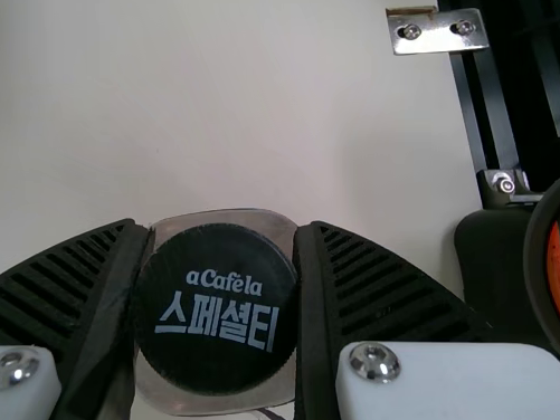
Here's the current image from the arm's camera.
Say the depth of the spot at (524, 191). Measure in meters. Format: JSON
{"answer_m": 0.289}
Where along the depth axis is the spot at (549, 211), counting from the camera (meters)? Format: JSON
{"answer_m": 0.208}
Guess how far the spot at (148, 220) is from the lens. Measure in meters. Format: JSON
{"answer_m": 0.272}
